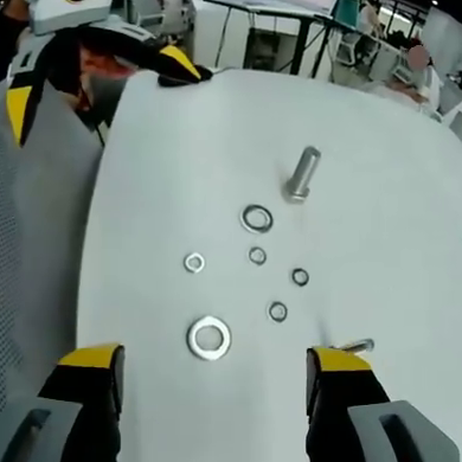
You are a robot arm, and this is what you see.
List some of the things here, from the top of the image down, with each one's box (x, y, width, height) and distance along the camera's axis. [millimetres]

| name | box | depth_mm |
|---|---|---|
| silver metal bolt | [285, 147, 36, 54] | 257 |
| metal washer | [240, 204, 34, 29] | 253 |
| silver metal bolt | [248, 246, 19, 19] | 235 |
| silver metal bolt | [268, 301, 20, 21] | 207 |
| metal washer | [187, 315, 44, 46] | 186 |
| silver metal bolt | [339, 339, 35, 14] | 137 |

